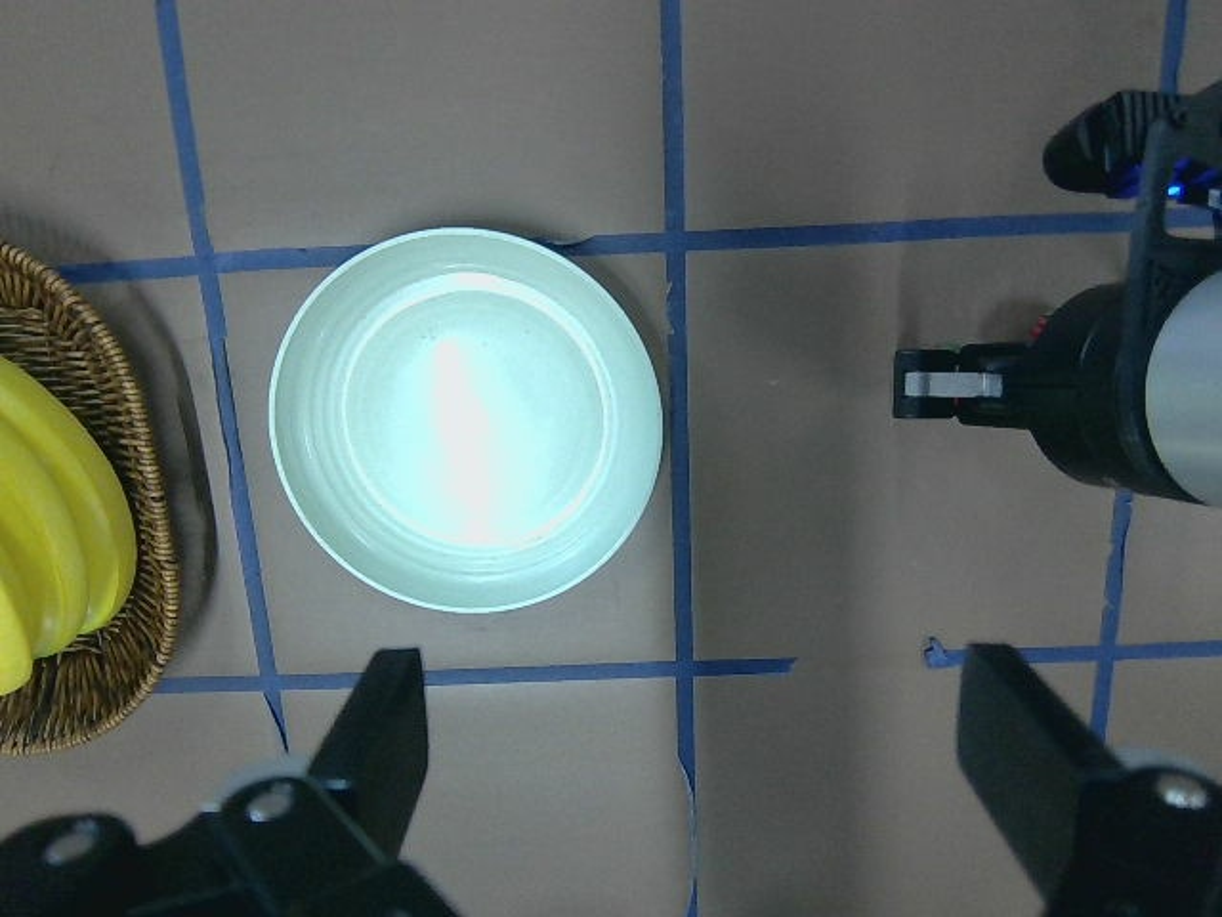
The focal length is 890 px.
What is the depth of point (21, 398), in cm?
42.5
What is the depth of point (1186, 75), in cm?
42.5
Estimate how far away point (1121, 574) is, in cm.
49.6
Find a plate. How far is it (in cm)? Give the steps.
Position in the image: (464, 405)
Edge pixels: (270, 421), (661, 421)
Size in pixels = 661 − 270 = 391 px
Physical size ≈ 19.7 cm
Depth = focal length × physical size / size in pixels = 890 × 19.7 / 391 = 44.8 cm
